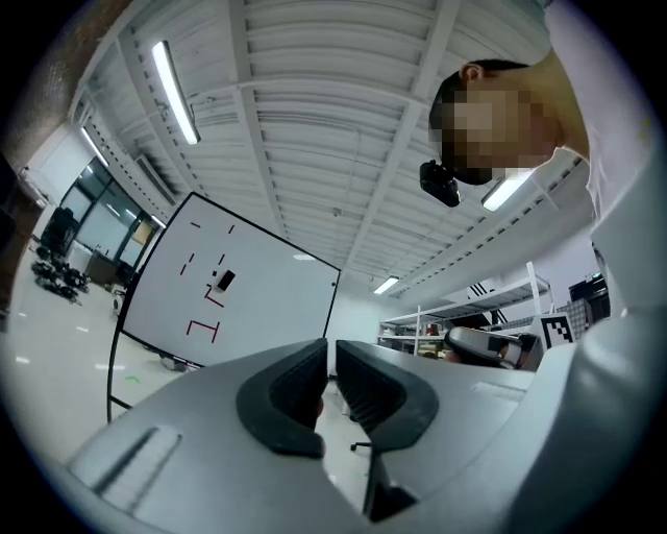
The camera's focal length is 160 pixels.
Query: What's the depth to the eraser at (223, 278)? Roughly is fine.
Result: Around 76 centimeters.
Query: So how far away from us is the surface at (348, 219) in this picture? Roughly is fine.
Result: Depth: 250 centimeters.
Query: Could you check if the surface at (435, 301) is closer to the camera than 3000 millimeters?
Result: no
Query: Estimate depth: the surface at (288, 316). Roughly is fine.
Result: I'd estimate 94 centimeters.
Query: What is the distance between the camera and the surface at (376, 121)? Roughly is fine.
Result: Looks like 113 centimeters.
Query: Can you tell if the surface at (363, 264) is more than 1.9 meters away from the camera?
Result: yes
